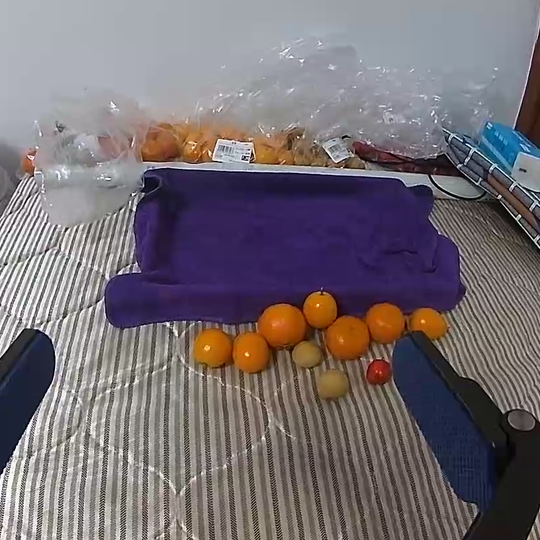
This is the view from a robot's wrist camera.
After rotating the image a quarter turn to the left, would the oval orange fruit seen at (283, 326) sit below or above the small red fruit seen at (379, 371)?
below

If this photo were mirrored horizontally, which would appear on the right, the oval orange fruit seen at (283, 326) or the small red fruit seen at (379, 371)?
the oval orange fruit

